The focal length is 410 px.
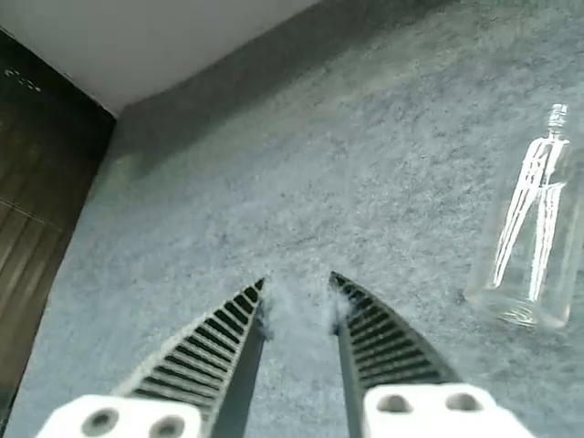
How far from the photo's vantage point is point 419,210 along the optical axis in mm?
258

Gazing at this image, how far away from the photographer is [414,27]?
34.3 centimetres

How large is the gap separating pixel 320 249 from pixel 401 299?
71mm

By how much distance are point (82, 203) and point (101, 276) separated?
6.69 inches

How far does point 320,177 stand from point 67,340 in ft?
0.999

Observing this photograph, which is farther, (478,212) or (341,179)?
(341,179)

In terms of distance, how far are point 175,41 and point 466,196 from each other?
41.9cm

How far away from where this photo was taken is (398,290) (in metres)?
0.241

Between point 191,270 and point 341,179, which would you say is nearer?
point 341,179

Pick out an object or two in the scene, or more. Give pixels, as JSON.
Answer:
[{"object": "clear bottle", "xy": [528, 233]}]

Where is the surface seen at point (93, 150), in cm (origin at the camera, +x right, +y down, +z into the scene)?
(-28.2, -9.9, 58.8)

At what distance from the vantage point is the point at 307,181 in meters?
0.329

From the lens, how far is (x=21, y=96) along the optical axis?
523 millimetres

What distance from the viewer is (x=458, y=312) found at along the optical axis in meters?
0.217

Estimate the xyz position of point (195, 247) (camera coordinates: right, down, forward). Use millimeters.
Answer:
(-87, 25, 371)

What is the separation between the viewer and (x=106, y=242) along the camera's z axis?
468 mm

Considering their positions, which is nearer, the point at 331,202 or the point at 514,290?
the point at 514,290

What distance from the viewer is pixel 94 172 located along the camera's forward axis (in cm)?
58.3
